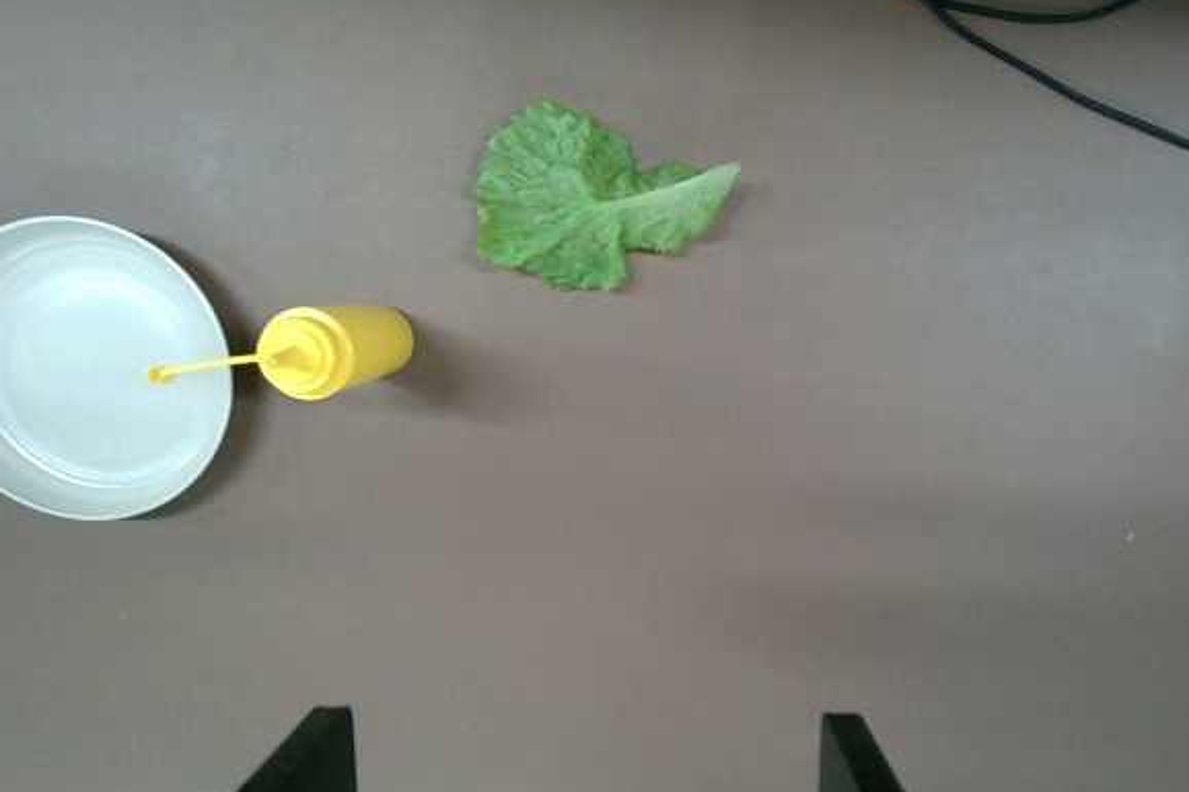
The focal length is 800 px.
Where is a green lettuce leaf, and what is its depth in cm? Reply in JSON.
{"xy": [566, 196], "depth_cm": 51.2}
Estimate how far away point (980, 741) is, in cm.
60.6
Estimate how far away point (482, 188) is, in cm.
51.4
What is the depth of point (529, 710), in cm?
59.3
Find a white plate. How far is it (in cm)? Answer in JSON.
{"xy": [87, 305], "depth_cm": 52.6}
